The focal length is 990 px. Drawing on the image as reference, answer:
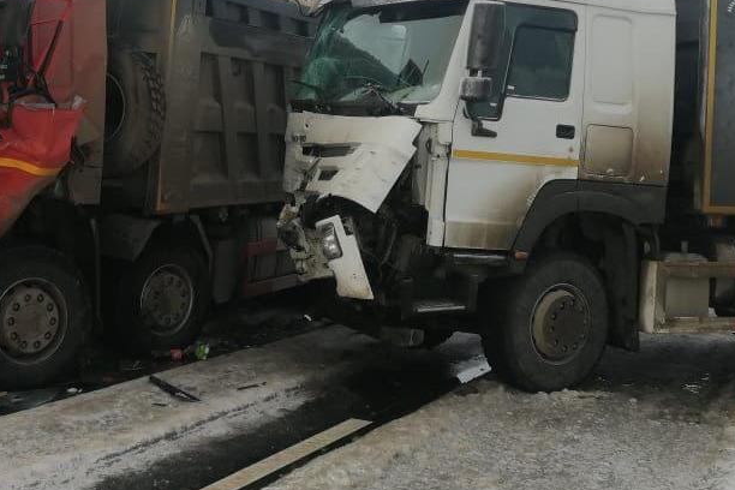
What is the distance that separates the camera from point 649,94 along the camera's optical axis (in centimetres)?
720

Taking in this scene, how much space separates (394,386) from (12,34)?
12.0ft

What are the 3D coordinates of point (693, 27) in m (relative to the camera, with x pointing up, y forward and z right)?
(1.56, 7.50, 2.29)

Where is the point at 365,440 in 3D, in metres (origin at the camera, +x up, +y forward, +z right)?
(-1.13, 5.83, -0.02)

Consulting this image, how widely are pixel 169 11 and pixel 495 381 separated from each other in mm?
3734

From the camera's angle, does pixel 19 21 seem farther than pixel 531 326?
No

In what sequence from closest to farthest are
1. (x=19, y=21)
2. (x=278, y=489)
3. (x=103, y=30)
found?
(x=278, y=489) → (x=19, y=21) → (x=103, y=30)

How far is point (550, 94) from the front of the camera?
268 inches

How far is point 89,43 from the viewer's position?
22.1ft

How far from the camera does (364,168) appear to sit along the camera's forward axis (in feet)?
21.3

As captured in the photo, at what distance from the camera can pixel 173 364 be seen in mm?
7669

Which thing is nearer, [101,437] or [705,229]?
[101,437]

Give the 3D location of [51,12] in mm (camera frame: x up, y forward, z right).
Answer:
(1587, 6473, -2144)

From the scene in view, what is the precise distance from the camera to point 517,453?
5826mm

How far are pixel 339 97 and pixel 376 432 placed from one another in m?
2.41

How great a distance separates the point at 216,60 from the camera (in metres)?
8.17

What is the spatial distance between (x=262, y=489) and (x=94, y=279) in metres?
3.16

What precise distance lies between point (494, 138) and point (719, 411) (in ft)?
8.11

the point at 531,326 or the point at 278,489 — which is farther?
the point at 531,326

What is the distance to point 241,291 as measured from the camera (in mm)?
9017

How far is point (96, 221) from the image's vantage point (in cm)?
746

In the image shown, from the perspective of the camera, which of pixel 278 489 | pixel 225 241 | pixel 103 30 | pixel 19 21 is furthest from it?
pixel 225 241

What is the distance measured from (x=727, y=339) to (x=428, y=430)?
5.29 m
